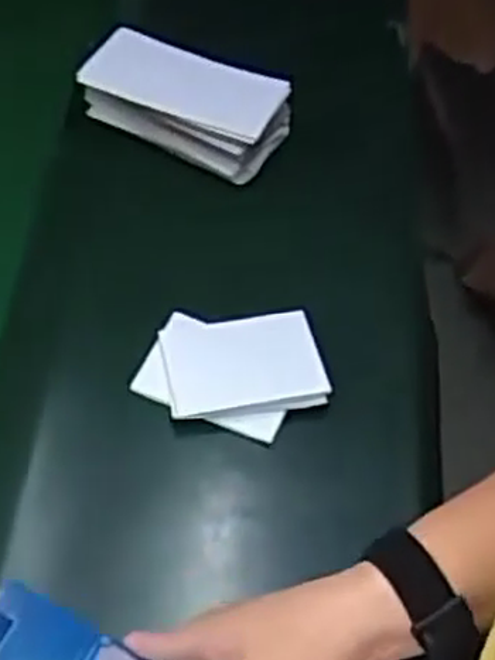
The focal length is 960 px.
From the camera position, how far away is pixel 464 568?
416mm

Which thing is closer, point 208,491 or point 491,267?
point 208,491

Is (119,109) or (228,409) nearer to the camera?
(228,409)

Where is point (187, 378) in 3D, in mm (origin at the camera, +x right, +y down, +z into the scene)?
(-42, 33, 653)

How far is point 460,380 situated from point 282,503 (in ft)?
3.842

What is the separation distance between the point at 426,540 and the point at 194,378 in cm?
26.2

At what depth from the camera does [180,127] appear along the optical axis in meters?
0.768

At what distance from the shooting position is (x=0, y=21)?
0.952 meters

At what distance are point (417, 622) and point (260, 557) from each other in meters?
0.209

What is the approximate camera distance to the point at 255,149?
0.777m

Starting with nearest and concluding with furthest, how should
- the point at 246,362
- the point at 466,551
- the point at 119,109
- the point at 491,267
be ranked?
the point at 466,551 → the point at 246,362 → the point at 119,109 → the point at 491,267

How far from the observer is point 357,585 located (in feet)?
1.368

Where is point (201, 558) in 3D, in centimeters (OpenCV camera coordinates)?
(-2.9, 14.4, 59.9)

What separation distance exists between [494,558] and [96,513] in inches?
11.61

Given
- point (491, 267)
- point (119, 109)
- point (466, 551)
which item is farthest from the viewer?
point (491, 267)

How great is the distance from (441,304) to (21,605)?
4.627ft

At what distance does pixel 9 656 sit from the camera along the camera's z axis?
45.9 centimetres

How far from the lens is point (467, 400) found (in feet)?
5.679

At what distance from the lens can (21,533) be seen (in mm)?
621

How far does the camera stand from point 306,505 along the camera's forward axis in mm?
632

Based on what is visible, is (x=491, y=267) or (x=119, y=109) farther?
(x=491, y=267)

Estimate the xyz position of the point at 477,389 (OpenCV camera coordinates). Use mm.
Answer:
(401, 106, 1738)

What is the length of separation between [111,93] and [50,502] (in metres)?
0.332
